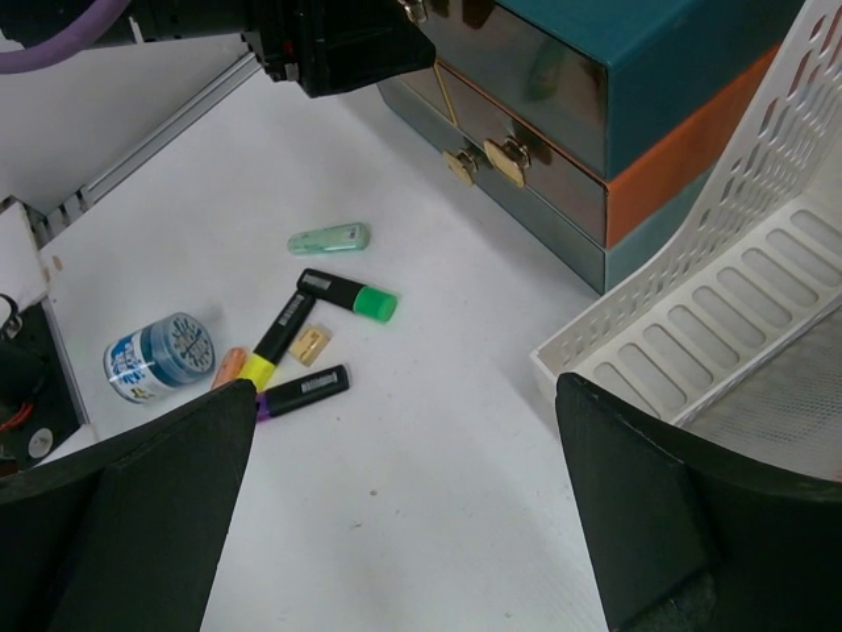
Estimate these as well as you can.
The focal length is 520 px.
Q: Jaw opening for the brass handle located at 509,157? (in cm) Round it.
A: 3 cm wide.
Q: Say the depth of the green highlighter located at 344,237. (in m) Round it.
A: About 0.50 m from the camera.
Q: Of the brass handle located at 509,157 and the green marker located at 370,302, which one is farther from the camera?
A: The green marker is the more distant one.
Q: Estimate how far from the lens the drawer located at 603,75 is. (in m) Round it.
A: I'd say 0.21 m.
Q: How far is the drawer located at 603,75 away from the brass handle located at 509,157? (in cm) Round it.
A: Roughly 12 cm in a straight line.
